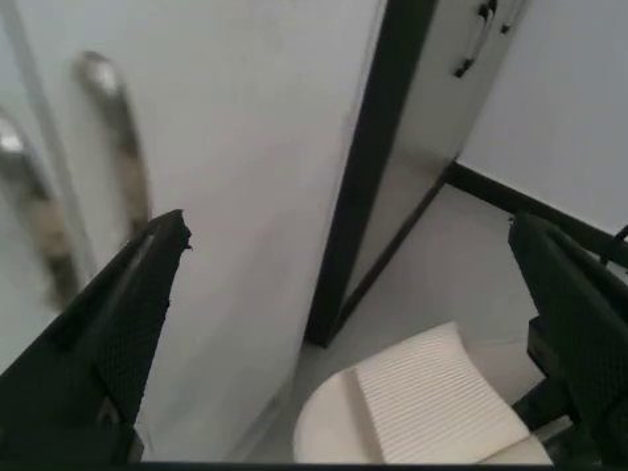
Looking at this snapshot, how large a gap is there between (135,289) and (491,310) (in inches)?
42.98

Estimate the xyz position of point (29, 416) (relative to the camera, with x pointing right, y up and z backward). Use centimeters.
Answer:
(-4.3, -2.8, -6.5)

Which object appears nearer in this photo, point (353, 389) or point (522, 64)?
point (353, 389)

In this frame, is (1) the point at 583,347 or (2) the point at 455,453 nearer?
(1) the point at 583,347

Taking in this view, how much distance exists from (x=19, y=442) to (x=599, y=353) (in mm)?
102

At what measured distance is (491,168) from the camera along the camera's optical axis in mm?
1246

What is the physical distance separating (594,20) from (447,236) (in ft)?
1.974

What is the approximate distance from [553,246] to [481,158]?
123.6 centimetres

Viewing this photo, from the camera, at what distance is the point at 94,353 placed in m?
0.076

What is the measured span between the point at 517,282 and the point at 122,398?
1.204m

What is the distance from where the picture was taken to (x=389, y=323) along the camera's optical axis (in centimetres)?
96.6

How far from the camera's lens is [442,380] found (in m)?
0.267

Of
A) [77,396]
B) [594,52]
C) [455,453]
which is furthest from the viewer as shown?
[594,52]

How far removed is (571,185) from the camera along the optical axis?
3.823 feet

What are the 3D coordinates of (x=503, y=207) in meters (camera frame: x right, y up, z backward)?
(0.574, 0.087, -1.298)

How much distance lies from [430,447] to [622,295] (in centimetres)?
18.5

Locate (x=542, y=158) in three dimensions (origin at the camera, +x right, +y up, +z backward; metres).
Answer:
(0.624, 0.211, -1.163)

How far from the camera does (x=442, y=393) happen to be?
0.261 m

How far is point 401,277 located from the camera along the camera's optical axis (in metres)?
1.071

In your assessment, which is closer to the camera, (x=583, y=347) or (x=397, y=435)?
(x=583, y=347)

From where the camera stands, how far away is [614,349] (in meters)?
0.080

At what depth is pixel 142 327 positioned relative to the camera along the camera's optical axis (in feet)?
0.314

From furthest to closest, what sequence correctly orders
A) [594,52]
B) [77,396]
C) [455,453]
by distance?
1. [594,52]
2. [455,453]
3. [77,396]
